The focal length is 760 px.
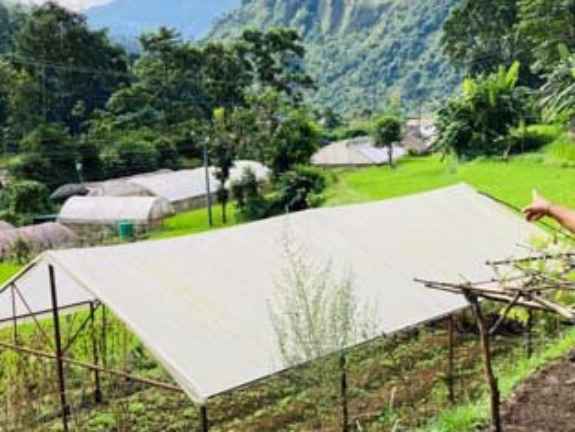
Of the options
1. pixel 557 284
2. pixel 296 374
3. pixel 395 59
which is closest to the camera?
pixel 557 284

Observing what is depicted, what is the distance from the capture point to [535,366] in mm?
7324

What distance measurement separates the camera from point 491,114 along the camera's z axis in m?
22.5

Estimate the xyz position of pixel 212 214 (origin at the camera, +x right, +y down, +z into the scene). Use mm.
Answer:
(-2549, -37, 25959)

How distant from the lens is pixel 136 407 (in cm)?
724

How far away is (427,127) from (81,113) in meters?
19.4

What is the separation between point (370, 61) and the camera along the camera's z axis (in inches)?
2791

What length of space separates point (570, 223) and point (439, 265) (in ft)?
19.9

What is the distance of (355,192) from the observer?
23.2 meters

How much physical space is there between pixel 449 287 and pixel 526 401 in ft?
5.90

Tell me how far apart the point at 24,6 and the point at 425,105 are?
112ft

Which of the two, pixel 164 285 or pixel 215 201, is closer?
pixel 164 285

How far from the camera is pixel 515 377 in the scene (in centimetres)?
702

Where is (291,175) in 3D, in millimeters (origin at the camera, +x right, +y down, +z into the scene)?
(117, -1198, 23241)

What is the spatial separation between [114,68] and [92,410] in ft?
121

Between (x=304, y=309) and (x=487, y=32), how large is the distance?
34782mm

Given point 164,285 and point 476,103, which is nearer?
point 164,285

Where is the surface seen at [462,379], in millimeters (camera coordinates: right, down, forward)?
(1770, 1658, 7597)

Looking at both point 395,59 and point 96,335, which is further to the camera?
point 395,59

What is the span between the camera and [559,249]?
5.74 meters

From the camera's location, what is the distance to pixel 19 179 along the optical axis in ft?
108

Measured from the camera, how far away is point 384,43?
72045 mm

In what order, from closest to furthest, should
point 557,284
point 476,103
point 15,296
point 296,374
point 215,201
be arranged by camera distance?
point 557,284 → point 296,374 → point 15,296 → point 476,103 → point 215,201
